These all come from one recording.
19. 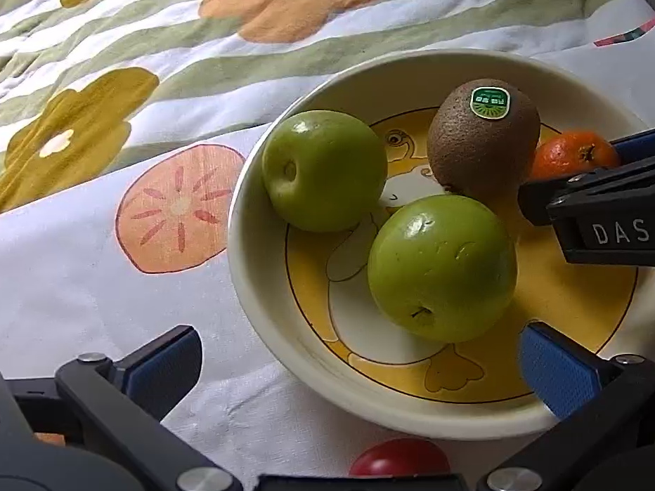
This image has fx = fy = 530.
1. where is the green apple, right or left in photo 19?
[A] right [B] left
A
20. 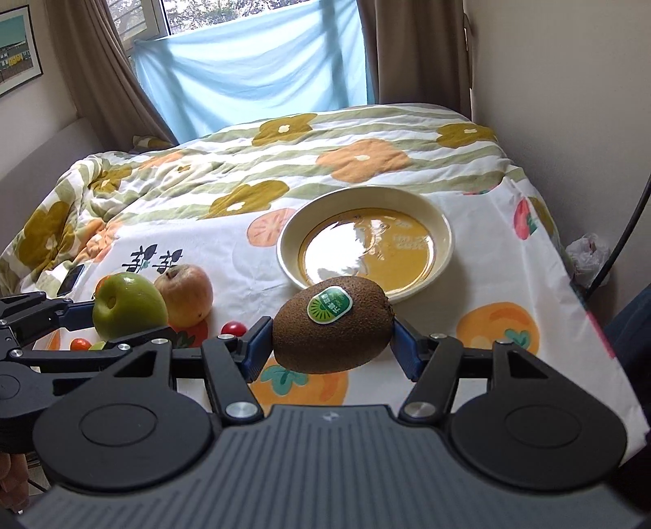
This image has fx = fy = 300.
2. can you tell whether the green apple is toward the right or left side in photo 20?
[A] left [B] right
A
